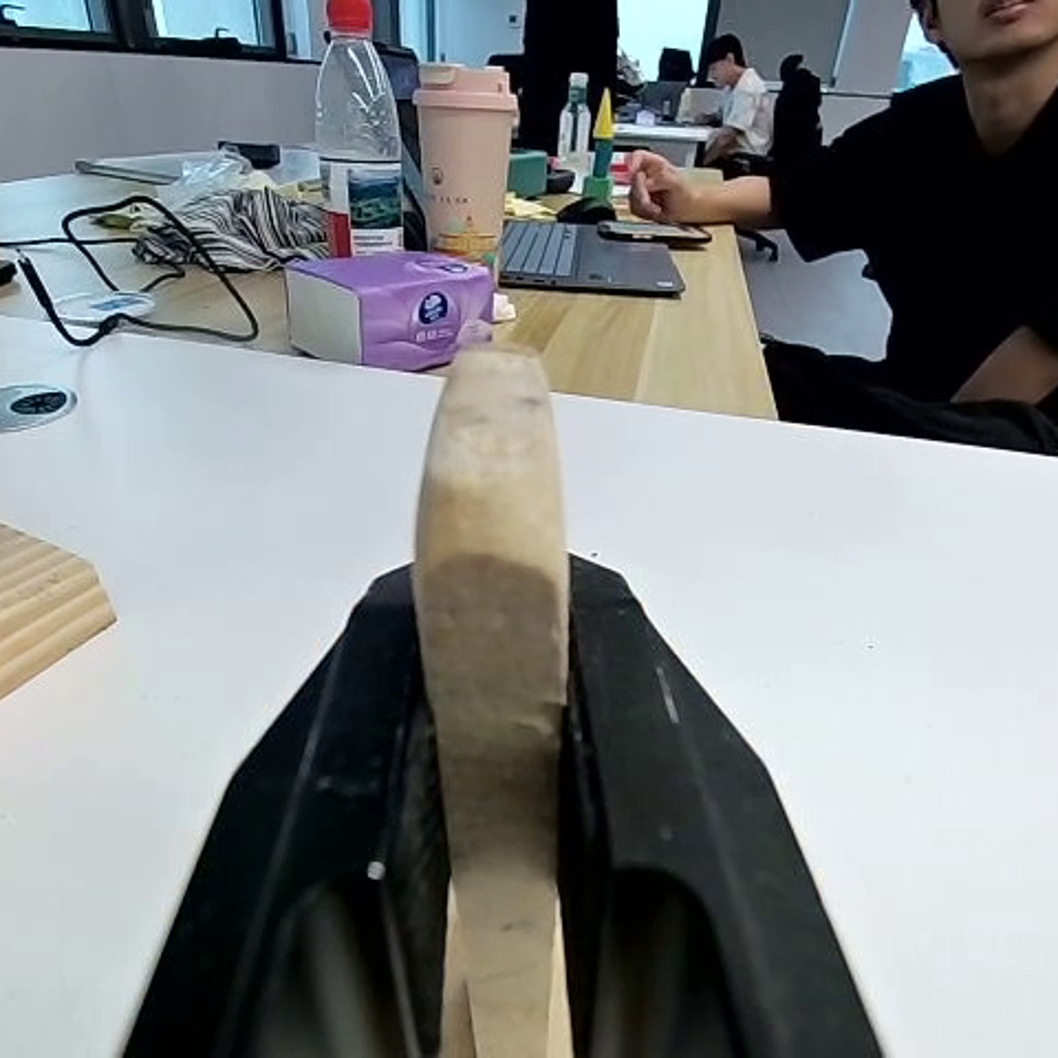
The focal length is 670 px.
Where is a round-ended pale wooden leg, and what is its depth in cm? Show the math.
Location: (490, 541)
Edges: (433, 704), (563, 704)
Apparent span = 563 − 433 = 130 px
Real span ≈ 1.2 cm
Depth = focal length × real span ÷ apparent span = 670 × 1.2 ÷ 130 = 6.2 cm
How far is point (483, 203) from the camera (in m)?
0.593
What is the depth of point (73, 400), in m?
0.362
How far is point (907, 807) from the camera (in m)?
0.172
